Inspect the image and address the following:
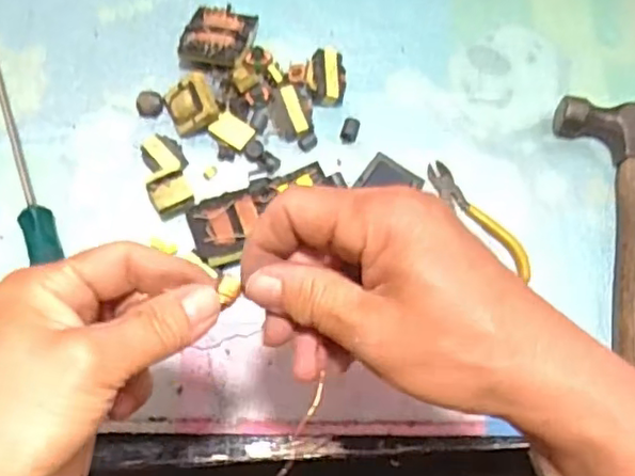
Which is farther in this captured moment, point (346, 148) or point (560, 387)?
point (346, 148)

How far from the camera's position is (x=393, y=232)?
0.768 ft

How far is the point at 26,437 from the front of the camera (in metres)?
0.208

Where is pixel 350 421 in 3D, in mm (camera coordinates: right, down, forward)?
(22, 122, 449)

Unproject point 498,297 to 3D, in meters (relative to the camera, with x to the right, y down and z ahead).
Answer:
(0.060, 0.020, 0.225)

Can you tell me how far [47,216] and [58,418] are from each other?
0.287 m

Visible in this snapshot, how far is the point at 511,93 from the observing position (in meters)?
0.529

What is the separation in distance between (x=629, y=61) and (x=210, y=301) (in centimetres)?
43.9

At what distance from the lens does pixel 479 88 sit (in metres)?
0.528

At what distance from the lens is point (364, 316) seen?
0.773ft

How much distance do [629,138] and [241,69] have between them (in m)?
0.288

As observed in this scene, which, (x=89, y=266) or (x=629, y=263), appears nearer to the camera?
(x=89, y=266)

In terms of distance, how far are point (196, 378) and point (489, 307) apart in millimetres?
273

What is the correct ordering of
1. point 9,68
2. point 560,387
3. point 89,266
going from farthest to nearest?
point 9,68
point 89,266
point 560,387

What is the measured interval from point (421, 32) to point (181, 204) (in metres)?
0.239

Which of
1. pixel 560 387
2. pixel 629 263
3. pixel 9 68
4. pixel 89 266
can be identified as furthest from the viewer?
pixel 9 68

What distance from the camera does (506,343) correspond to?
22.1 centimetres

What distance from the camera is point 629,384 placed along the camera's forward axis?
0.223 m

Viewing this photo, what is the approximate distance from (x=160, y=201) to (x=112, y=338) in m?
0.250

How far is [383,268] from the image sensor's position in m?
0.236

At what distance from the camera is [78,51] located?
1.726 ft

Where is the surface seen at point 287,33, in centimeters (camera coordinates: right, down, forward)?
(-2.4, -16.4, 53.6)
